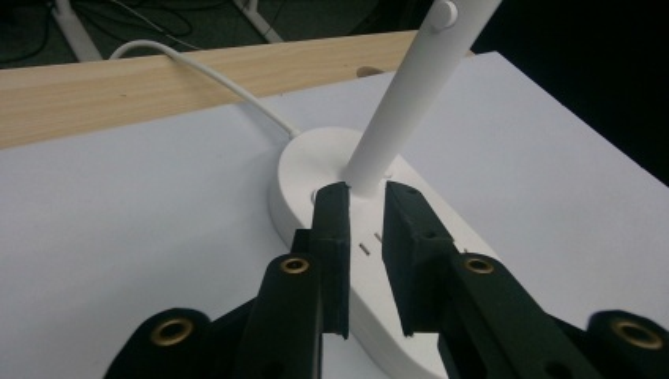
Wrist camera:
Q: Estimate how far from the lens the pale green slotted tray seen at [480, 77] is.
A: can't see any pale green slotted tray
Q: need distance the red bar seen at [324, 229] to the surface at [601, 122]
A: no red bar in view
Q: Point to a wooden strip, then give the depth in millimetres.
A: [119, 95], 263mm
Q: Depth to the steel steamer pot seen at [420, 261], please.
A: not in frame
